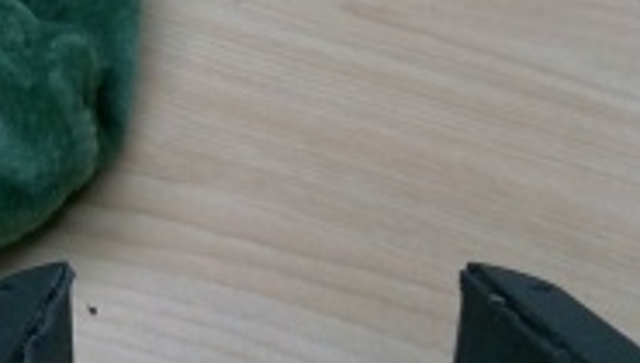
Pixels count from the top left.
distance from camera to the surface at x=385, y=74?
roughly 24.1 cm
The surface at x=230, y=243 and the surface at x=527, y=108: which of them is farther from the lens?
the surface at x=527, y=108
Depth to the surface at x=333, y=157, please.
roughly 21.6 cm
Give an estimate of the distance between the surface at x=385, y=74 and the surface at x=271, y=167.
roughly 5.2 cm
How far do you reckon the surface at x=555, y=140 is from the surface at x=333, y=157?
roughly 6.2 cm
